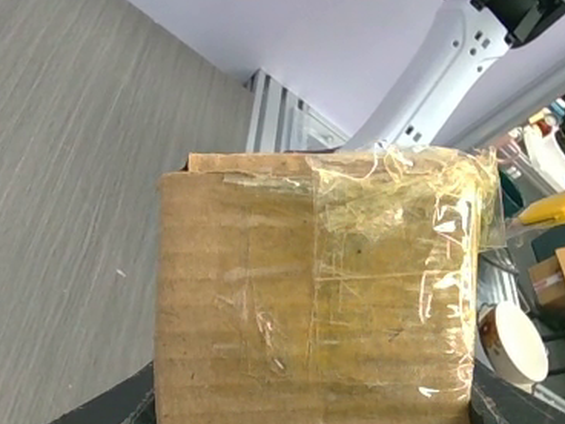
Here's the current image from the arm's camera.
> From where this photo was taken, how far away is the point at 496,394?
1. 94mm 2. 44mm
1
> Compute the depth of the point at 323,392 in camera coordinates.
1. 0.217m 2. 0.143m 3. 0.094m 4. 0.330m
3
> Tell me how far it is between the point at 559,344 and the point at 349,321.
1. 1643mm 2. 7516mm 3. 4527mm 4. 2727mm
4
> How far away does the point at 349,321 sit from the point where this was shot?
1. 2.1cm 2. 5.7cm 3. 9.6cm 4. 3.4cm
3
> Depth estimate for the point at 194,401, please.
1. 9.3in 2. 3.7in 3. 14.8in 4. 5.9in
2
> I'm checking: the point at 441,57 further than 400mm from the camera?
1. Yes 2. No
1
